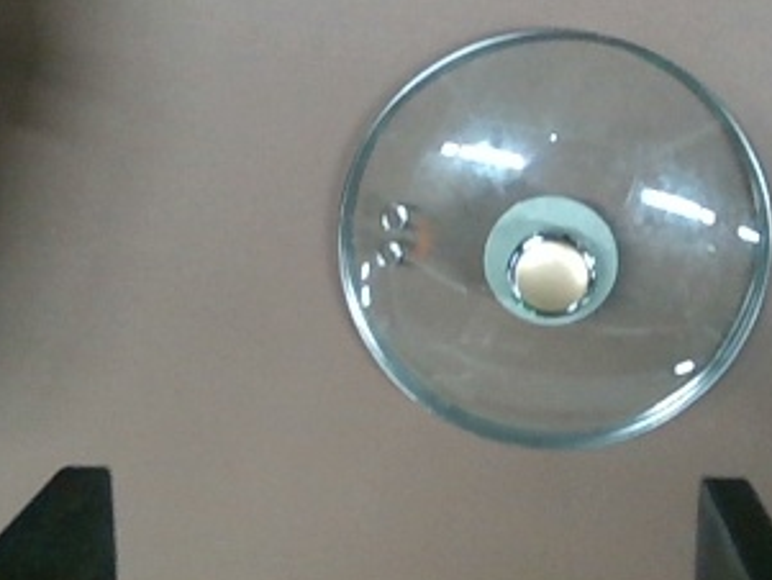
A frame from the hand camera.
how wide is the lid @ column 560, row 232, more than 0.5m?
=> no
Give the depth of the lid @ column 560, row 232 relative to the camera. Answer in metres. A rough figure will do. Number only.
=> 0.52
